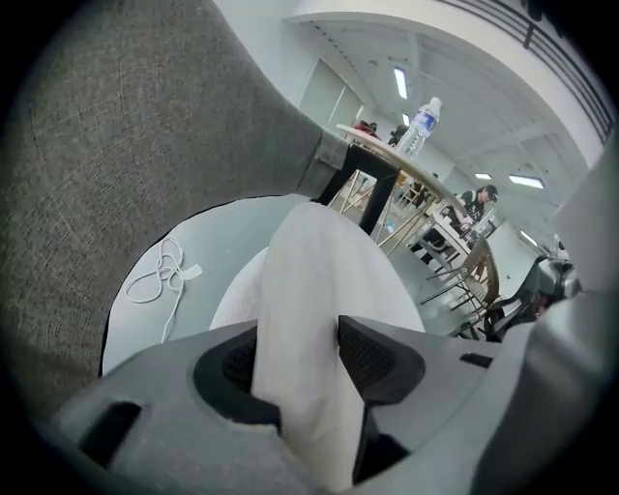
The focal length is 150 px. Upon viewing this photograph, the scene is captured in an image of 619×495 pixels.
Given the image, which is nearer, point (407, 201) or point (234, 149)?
point (234, 149)

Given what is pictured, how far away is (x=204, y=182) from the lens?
0.119 metres

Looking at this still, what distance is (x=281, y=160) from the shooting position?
170 millimetres

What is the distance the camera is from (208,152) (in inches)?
4.16

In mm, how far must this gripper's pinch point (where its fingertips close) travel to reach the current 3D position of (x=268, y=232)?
783

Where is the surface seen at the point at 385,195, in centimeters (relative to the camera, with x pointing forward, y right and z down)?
(25.5, 14.6, -9.9)

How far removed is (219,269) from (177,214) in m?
0.558

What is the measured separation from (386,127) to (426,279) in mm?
4979

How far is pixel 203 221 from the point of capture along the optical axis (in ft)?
2.319

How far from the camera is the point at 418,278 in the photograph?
1.243 m

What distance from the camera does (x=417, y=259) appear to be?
152.1 cm

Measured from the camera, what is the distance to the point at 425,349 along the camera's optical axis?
0.165 ft

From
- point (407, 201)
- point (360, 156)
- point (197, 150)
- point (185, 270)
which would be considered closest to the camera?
point (197, 150)

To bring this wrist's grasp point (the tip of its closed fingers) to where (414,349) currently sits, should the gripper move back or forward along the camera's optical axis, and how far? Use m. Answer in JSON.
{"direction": "back", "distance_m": 0.057}

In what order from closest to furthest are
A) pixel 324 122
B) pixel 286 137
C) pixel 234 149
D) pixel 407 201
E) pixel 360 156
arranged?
pixel 234 149, pixel 286 137, pixel 360 156, pixel 324 122, pixel 407 201

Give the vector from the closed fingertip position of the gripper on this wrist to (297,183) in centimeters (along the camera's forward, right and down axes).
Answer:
(10.0, -2.7, -15.0)

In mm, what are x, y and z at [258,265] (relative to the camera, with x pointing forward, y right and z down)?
(220, -80, 29)

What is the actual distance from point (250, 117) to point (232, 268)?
61.3 centimetres

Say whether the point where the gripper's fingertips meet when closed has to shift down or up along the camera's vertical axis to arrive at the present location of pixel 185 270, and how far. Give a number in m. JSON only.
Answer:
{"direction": "down", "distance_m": 0.045}

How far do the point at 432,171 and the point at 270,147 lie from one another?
18.261 feet

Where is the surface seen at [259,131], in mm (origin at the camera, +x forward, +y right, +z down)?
(129, -54, -126)

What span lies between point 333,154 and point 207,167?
168 millimetres

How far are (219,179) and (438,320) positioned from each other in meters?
1.610

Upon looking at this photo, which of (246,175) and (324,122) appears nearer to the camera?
(246,175)

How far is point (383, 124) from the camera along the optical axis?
360.7 cm

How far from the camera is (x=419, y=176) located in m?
0.239

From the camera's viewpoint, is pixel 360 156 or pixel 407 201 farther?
pixel 407 201
